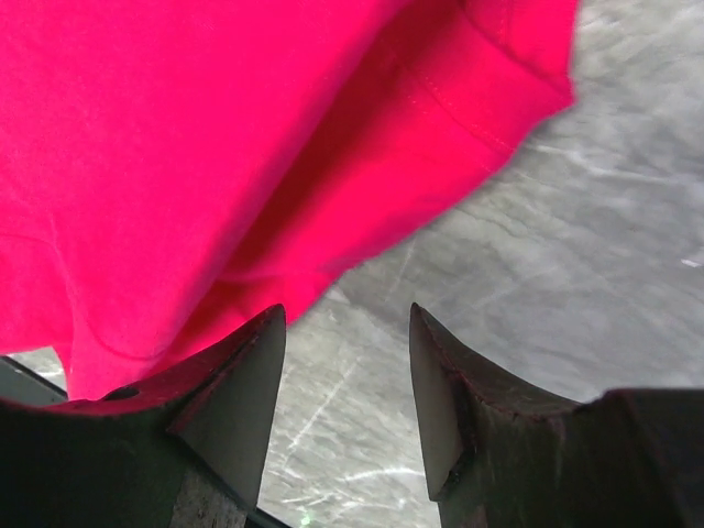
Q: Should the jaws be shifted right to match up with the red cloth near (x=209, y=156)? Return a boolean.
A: False
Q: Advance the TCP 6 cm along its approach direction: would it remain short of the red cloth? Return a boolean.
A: False
